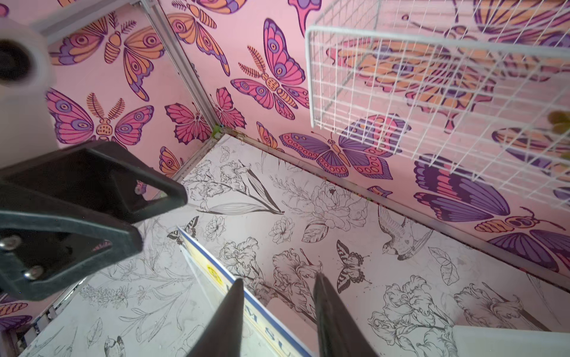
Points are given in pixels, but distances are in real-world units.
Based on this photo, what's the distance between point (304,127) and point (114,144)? 0.397 m
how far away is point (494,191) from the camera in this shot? 0.333 m
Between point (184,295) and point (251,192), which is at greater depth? point (251,192)
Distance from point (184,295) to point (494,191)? 0.625 m
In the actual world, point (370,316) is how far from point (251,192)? 0.371 m
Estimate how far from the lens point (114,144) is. 0.163 m
